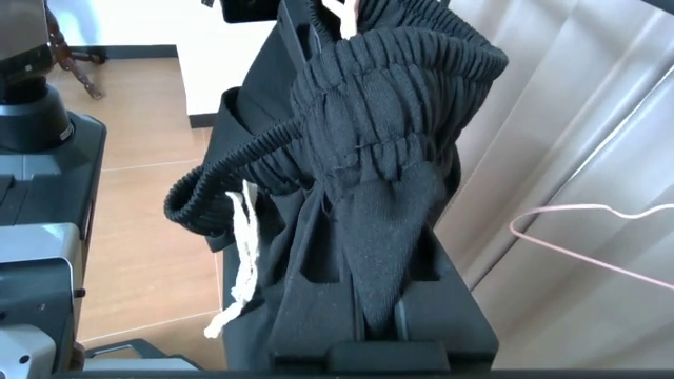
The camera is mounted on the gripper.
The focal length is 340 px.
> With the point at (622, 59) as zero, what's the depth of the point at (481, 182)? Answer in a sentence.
Subtracting the depth of the point at (622, 59) from that of the point at (481, 182) gives 38.2 cm.
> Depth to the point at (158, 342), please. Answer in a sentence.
From the look of it, the point at (158, 342) is 110.2 cm from the camera.
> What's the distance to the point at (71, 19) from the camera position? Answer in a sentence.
The picture puts the point at (71, 19) at a depth of 187.7 cm.
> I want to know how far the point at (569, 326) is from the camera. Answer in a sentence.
The estimated depth of the point at (569, 326) from the camera is 77.1 cm.
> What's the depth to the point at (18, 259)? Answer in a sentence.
From where the picture was taken, the point at (18, 259) is about 36.5 cm away.
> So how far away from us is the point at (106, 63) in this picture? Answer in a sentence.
From the look of it, the point at (106, 63) is 205.6 cm from the camera.
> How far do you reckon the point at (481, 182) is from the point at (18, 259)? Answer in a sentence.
The actual distance between the point at (481, 182) and the point at (18, 259) is close to 94.8 cm.
